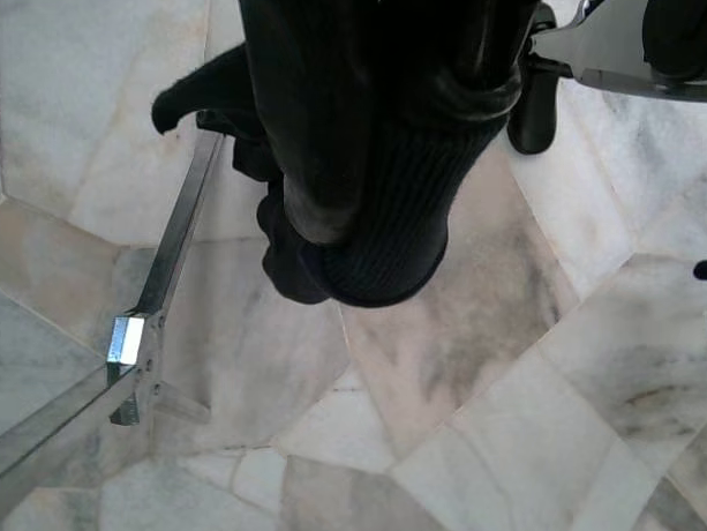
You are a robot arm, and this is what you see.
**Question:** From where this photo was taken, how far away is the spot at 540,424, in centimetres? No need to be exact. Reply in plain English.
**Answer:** From the lens, the spot at 540,424 is about 72 cm away.

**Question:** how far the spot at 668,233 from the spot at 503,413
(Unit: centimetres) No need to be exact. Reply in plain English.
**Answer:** The direct distance between the spot at 668,233 and the spot at 503,413 works out to 35 cm.

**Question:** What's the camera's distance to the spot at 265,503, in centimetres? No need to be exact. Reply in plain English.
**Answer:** The spot at 265,503 sits 73 cm from the camera.

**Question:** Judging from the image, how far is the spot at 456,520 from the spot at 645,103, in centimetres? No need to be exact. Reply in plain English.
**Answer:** The actual distance between the spot at 456,520 and the spot at 645,103 is close to 68 cm.

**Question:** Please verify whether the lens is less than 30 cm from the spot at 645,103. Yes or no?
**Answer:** no

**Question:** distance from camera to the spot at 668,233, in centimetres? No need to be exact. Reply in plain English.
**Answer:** The depth at the spot at 668,233 is 67 cm.

